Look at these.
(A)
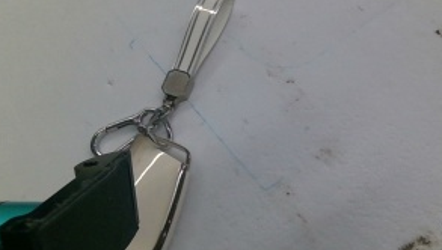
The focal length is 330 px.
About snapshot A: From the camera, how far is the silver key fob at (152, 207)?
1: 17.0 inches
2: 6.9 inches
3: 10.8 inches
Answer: 2
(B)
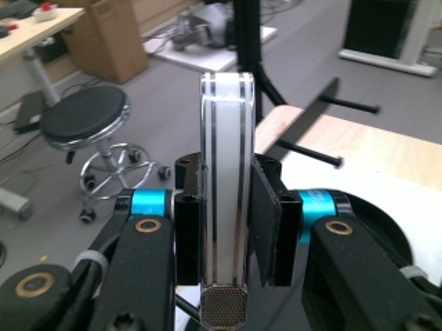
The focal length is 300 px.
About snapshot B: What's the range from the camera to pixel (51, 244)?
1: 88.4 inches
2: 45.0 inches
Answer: 2
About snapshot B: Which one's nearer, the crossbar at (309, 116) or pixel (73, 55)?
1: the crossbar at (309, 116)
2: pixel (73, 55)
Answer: 1
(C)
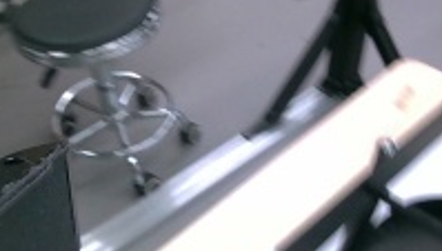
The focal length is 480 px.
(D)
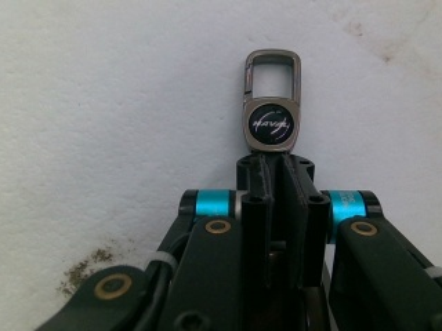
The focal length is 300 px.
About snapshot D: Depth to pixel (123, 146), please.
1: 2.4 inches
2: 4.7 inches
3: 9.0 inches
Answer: 2
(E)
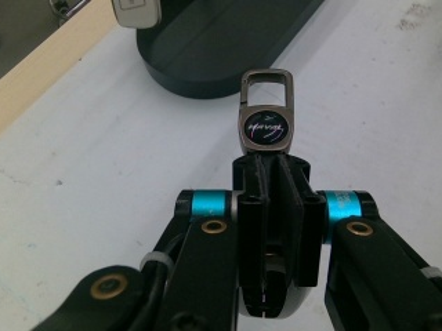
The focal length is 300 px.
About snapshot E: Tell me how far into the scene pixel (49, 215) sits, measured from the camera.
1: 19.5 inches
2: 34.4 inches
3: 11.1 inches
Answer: 3
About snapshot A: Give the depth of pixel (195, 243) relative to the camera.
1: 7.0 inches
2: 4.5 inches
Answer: 1
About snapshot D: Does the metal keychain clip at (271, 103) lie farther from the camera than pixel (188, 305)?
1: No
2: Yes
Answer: 2
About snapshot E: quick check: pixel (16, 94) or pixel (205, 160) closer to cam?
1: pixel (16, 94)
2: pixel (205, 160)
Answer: 2
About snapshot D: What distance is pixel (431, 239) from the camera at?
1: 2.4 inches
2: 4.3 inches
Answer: 2
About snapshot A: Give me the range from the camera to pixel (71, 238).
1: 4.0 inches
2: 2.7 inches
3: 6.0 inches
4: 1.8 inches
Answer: 2
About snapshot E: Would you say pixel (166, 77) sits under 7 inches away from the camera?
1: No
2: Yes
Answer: 1
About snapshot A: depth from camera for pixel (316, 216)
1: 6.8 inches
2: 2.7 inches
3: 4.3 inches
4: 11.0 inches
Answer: 1
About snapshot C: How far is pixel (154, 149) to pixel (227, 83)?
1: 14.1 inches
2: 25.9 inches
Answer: 1
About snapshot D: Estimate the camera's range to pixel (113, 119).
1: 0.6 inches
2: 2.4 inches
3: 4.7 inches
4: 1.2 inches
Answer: 3
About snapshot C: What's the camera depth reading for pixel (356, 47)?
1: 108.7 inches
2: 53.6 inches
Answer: 2
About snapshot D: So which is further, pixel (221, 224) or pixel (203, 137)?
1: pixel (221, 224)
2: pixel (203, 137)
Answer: 2
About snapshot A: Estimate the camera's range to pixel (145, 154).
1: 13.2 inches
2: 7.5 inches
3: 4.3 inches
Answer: 2
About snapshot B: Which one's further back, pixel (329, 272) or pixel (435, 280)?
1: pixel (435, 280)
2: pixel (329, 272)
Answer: 1
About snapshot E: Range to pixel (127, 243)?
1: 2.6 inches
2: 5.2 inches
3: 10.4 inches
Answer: 3
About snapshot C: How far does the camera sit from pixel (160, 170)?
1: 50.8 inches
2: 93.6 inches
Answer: 1
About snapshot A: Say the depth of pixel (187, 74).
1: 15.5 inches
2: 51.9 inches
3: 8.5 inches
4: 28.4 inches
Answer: 3
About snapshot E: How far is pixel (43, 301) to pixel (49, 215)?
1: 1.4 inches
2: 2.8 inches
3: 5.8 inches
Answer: 2
